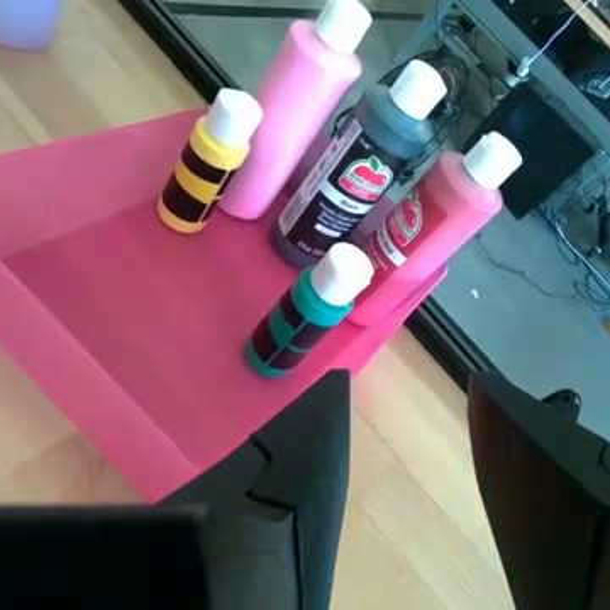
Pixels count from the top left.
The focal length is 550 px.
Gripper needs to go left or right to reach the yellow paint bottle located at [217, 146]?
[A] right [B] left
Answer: B
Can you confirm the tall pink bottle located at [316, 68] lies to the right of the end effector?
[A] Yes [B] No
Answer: B
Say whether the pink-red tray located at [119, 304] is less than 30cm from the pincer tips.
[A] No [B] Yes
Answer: B
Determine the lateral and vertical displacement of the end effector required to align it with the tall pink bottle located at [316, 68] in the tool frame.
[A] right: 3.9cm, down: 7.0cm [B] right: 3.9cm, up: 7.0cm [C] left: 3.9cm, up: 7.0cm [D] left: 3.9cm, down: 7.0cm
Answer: C
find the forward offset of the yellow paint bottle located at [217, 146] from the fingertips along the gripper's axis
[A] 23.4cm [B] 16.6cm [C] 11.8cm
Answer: A
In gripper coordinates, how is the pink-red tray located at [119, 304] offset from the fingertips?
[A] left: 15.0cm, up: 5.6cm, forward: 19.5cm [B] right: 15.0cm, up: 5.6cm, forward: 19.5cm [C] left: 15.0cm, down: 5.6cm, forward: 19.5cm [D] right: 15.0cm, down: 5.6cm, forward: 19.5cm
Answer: C
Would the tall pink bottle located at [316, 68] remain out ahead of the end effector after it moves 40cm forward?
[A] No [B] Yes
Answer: A
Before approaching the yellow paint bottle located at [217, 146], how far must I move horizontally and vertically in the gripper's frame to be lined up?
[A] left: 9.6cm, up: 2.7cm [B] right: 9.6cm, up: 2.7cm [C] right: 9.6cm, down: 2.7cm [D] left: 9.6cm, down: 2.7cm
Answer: A
